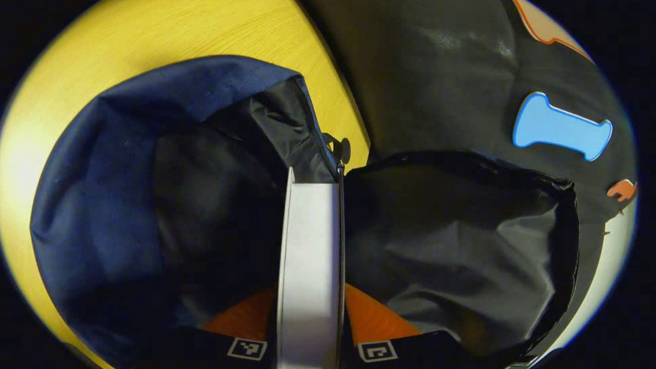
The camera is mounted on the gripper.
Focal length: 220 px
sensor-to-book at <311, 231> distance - 13.3 centimetres
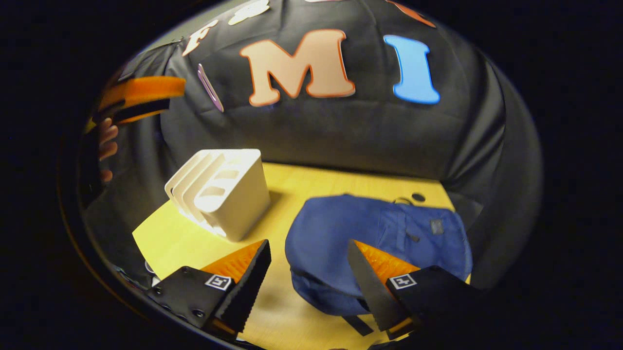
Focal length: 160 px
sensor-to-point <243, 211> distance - 33.7 centimetres
